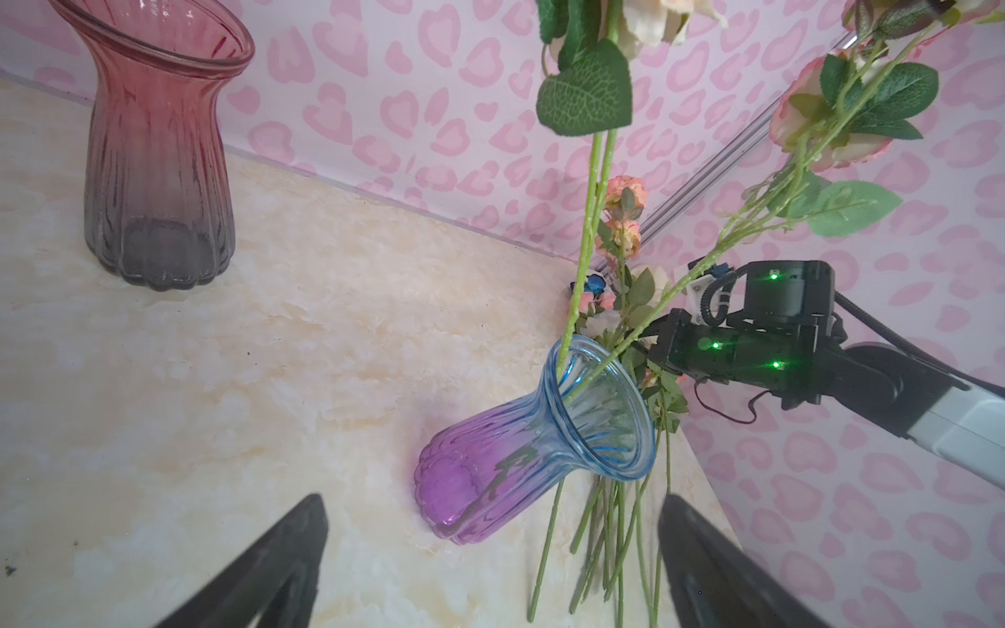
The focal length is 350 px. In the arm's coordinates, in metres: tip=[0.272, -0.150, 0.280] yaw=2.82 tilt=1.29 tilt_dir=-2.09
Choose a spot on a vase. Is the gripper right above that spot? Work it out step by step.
Vase: pixel (497, 459)
Where the gripper would land: (276, 619)
Error right in the picture ≈ 0.108 m
Error up in the picture ≈ 0.089 m
Picture right, in the arm's axes = (cos(yaw), sin(yaw)) = (cos(2.82), sin(2.82)) = (-0.949, 0.316)
Picture up, in the arm's axes = (-sin(yaw), cos(yaw)) = (-0.316, -0.949)
Move = error right * picture right + error up * picture up = 0.108 * (-0.949, 0.316) + 0.089 * (-0.316, -0.949) = (-0.131, -0.050) m
Goal = tip + move = (0.272, -0.150) + (-0.131, -0.050) = (0.141, -0.200) m
Distance to move = sqrt((-0.131)^2 + (-0.050)^2) = 0.140 m
Lined up (within 0.02 m)? 0.140 >= 0.02, so no
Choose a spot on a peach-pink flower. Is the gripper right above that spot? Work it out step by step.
Peach-pink flower: pixel (863, 147)
Where the gripper would land: (276, 619)
Error right in the picture ≈ 0.225 m
Error up in the picture ≈ 0.220 m
Picture right, in the arm's axes = (cos(yaw), sin(yaw)) = (cos(2.82), sin(2.82)) = (-0.949, 0.316)
Picture up, in the arm's axes = (-sin(yaw), cos(yaw)) = (-0.316, -0.949)
Move = error right * picture right + error up * picture up = 0.225 * (-0.949, 0.316) + 0.220 * (-0.316, -0.949) = (-0.283, -0.138) m
Goal = tip + move = (0.272, -0.150) + (-0.283, -0.138) = (-0.011, -0.288) m
Distance to move = sqrt((-0.283)^2 + (-0.138)^2) = 0.315 m
Lined up (within 0.02 m)? 0.315 >= 0.02, so no
